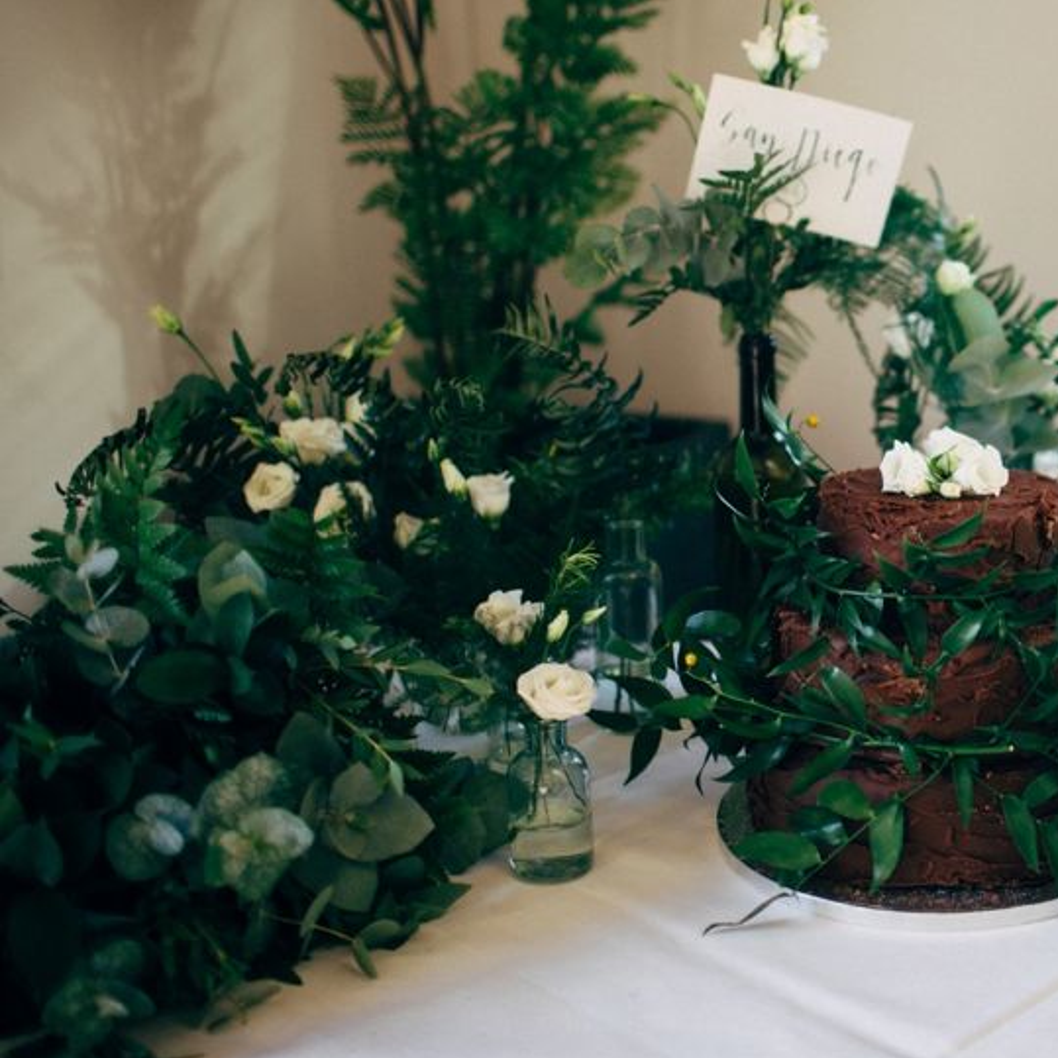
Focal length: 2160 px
true length of the white calligraphy place card at pixel [811, 148]	0.15m
farther from camera (the white calligraphy place card at pixel [811, 148] vs the cake stand base at pixel [933, 898])	the white calligraphy place card
